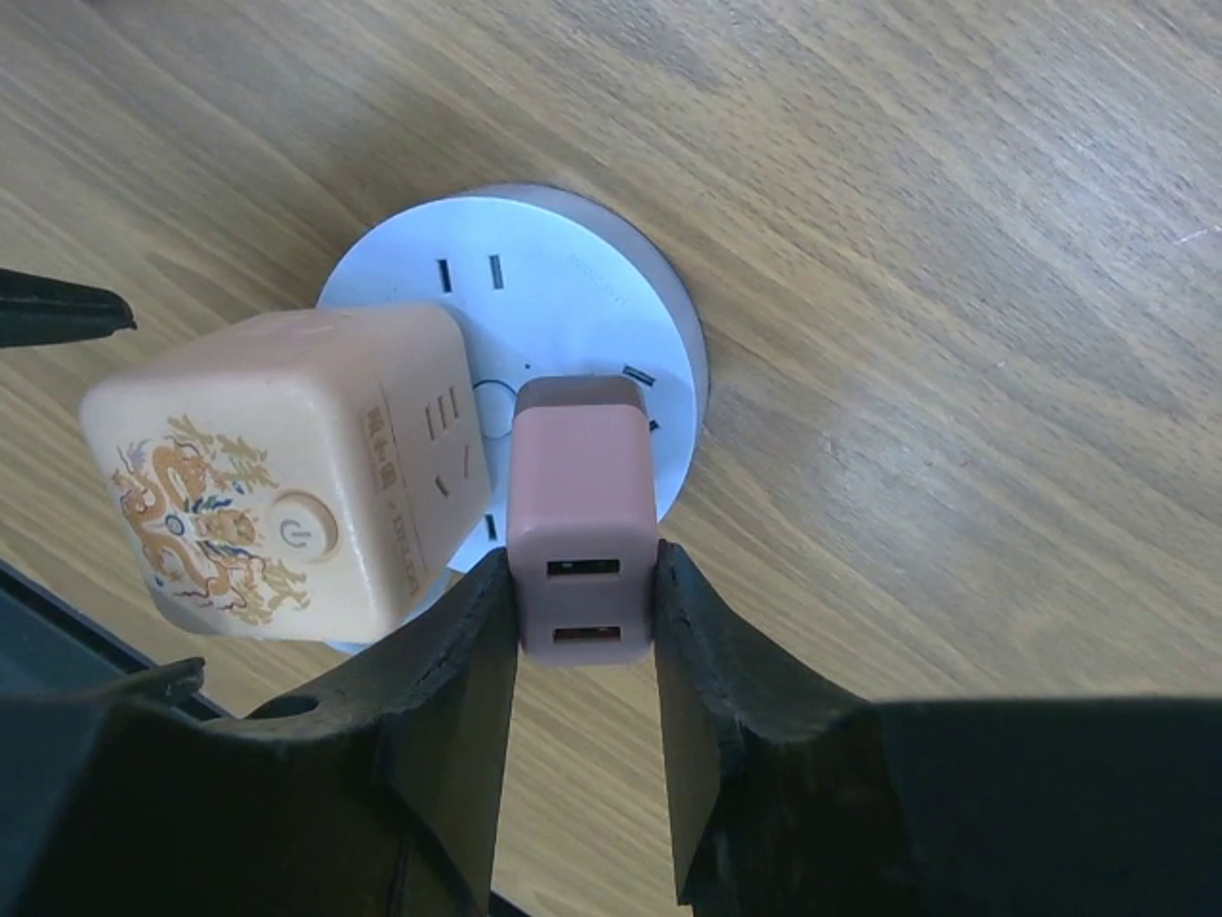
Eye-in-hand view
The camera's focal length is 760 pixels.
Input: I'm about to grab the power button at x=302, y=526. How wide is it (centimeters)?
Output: Just about 1.3cm.
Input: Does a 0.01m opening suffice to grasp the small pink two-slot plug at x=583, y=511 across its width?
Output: No
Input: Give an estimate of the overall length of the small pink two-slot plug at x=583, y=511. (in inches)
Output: It's about 2.2in long.
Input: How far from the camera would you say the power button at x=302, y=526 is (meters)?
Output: I'd estimate 0.135m.
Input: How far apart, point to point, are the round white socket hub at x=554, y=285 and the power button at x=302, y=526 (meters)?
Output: Roughly 0.075m in a straight line.
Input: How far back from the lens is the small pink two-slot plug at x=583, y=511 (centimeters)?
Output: Approximately 12.6cm.
